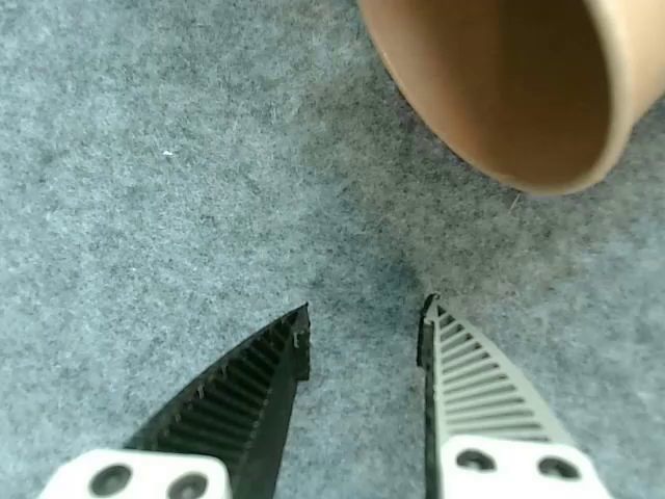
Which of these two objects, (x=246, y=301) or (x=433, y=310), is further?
(x=246, y=301)

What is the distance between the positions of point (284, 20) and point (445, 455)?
0.127m

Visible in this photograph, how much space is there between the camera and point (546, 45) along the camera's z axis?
126 millimetres

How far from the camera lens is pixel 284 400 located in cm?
11.1

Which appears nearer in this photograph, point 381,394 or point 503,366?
point 503,366

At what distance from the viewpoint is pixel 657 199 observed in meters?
0.126

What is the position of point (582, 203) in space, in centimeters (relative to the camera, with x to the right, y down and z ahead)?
(6.8, -1.3, 12.9)

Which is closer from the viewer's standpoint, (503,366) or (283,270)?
(503,366)

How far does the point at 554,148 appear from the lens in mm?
107

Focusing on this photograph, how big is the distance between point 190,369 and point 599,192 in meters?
0.127

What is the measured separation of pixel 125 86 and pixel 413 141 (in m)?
0.092

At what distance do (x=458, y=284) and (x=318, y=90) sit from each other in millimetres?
70

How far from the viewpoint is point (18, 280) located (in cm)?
15.1

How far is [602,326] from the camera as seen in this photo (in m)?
0.127

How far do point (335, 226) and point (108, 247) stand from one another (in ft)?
0.235

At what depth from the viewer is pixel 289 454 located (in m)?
0.135

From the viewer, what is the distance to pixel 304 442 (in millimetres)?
135

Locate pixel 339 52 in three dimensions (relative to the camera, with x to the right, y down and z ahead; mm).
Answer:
(2, -59, 140)

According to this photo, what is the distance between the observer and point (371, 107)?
0.452 ft

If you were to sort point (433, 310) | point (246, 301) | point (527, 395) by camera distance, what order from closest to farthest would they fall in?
point (527, 395) → point (433, 310) → point (246, 301)

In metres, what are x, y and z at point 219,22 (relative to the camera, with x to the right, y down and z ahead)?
(-0.035, -0.070, 0.146)

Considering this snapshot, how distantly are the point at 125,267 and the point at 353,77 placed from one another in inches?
3.57

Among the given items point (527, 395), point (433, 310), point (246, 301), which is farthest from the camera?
point (246, 301)
